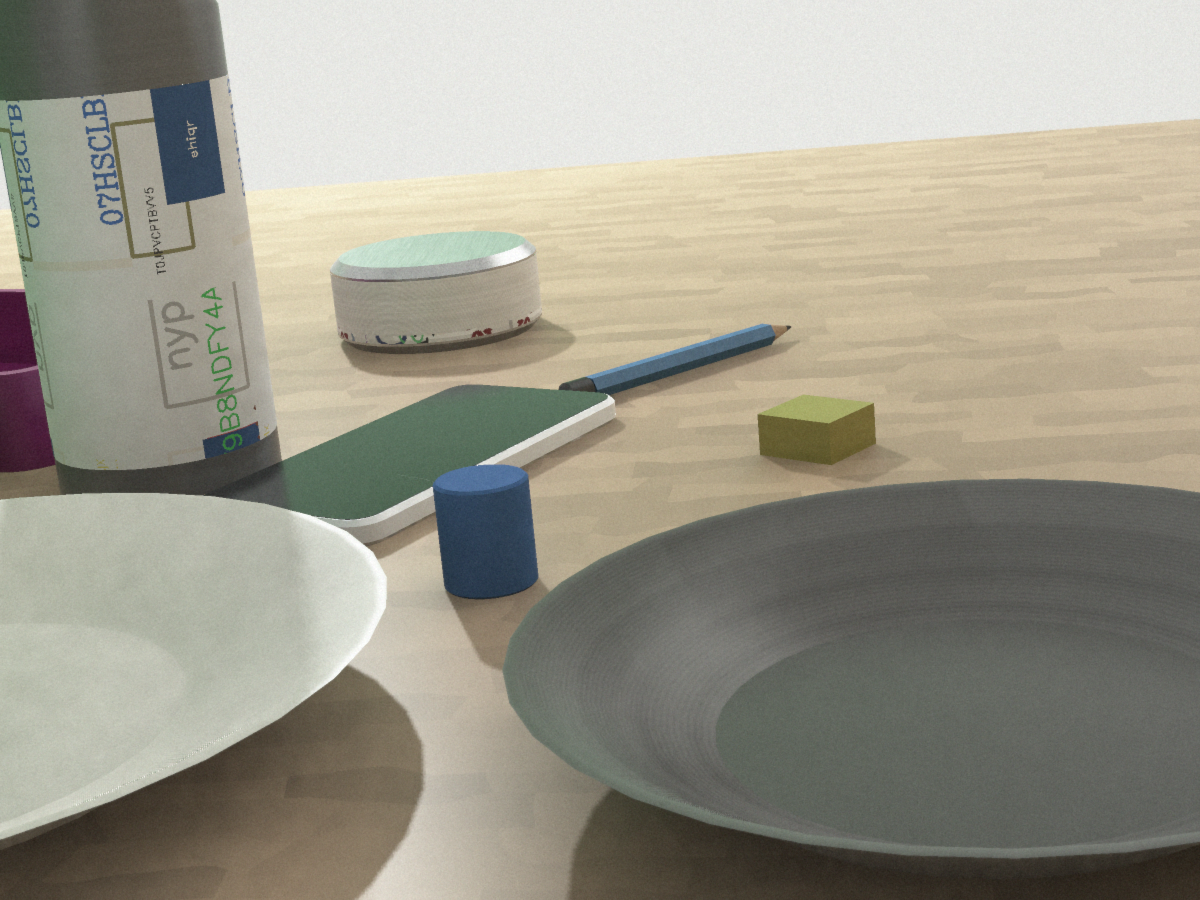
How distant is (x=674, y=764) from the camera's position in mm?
357

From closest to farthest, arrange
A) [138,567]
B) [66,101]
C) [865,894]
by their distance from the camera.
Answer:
1. [865,894]
2. [138,567]
3. [66,101]

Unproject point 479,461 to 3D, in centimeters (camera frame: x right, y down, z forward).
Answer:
(-3.6, 0.3, 56.9)

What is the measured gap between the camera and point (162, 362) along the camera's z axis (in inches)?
22.09

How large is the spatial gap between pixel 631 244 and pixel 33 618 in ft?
1.700

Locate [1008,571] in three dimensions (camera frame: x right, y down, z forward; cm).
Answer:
(9.4, 2.8, 43.6)

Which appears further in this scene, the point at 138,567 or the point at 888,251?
the point at 888,251

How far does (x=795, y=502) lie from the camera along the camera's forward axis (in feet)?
1.487

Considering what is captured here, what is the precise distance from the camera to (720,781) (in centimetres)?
35.5

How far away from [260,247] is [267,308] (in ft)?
0.591

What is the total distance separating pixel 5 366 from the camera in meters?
0.785

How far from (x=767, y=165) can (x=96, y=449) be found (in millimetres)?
684

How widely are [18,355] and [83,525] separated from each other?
305mm

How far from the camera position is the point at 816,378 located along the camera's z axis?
66.2 cm

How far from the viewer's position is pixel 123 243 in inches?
21.65

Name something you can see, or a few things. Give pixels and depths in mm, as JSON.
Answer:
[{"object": "phone", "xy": [417, 448], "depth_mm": 589}, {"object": "block", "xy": [817, 429], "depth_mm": 562}]

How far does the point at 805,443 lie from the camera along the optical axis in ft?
1.857

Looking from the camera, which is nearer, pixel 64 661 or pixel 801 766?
pixel 801 766
